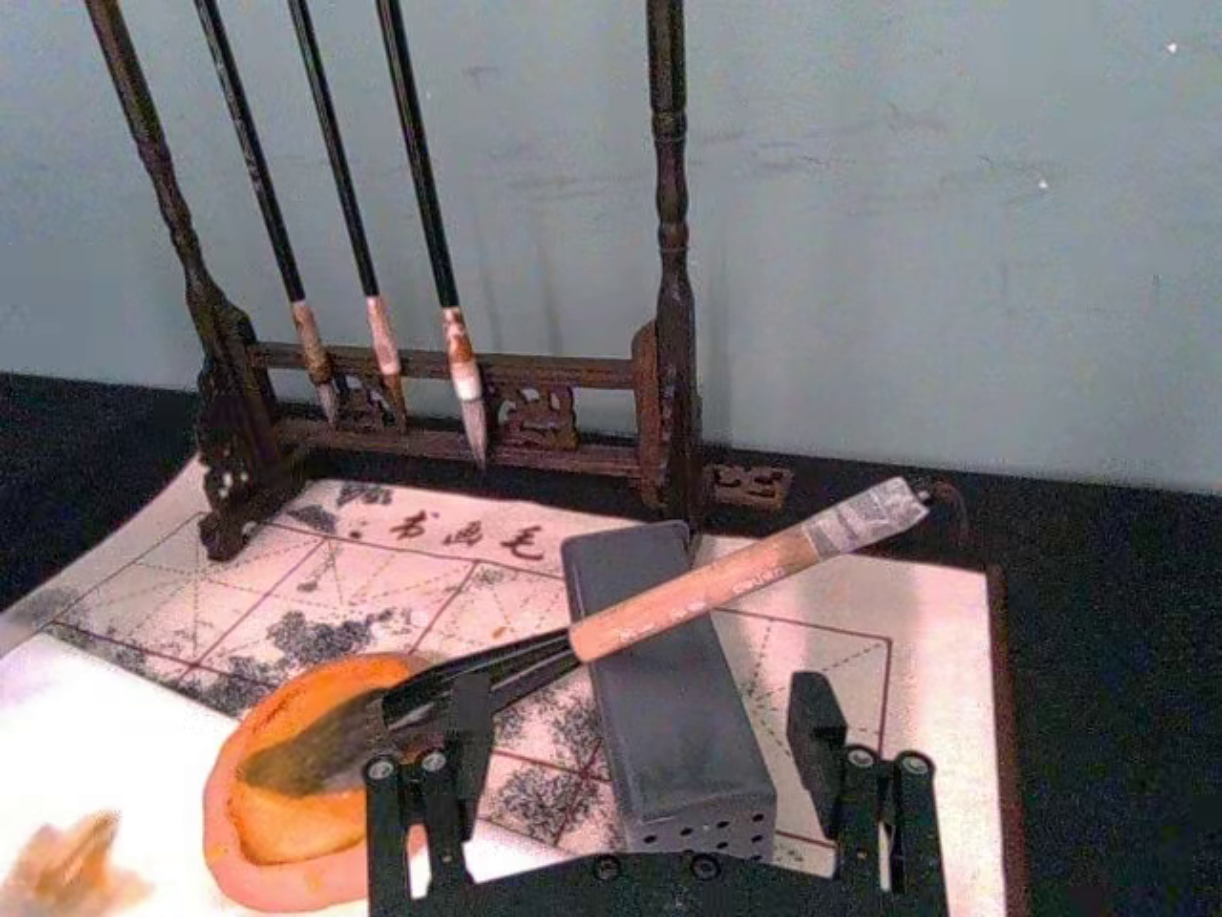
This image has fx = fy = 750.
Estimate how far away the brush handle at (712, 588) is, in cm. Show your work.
Physical size ≈ 11.2 cm
Endpoints: (574, 652), (915, 496)
Size in pixels = √((915 - 574)² + (652 - 496)²) = 375 px
Distance = focal length × physical size / size in pixels = 750 × 11.2 / 375 = 22.4 cm
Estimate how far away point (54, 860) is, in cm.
27.3
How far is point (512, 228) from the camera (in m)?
0.450
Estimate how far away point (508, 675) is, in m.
0.276
